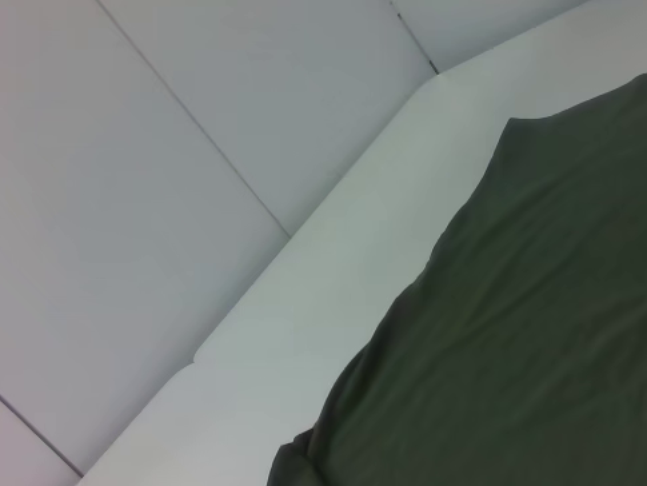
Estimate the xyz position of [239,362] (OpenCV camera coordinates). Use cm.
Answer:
(-8.4, 12.0, 80.9)

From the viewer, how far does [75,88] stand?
906mm

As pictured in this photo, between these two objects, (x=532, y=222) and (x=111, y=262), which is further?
(x=111, y=262)

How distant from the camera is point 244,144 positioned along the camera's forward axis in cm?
103.1

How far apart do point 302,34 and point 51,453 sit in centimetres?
61.6

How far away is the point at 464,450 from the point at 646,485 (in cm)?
11.6

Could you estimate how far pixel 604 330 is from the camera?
18.13 inches

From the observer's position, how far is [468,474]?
17.06 inches

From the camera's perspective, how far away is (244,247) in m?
1.014

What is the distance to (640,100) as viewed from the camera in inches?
26.33

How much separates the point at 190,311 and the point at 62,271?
0.156 meters

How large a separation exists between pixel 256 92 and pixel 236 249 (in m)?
0.208

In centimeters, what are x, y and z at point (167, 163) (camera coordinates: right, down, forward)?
(-18.5, -9.4, 96.4)

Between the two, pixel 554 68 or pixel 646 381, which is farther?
pixel 554 68

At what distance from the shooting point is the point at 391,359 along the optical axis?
1.943 ft

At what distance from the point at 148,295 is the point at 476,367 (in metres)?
0.512

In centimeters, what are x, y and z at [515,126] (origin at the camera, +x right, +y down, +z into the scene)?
(18.8, -11.4, 79.2)

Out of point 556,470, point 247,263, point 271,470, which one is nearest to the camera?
point 556,470

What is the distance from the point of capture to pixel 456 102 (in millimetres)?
1035

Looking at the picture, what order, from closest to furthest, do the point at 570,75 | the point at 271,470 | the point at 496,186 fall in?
the point at 271,470, the point at 496,186, the point at 570,75

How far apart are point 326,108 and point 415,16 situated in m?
0.203

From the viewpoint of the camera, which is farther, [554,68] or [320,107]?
[320,107]

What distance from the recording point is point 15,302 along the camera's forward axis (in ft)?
2.765
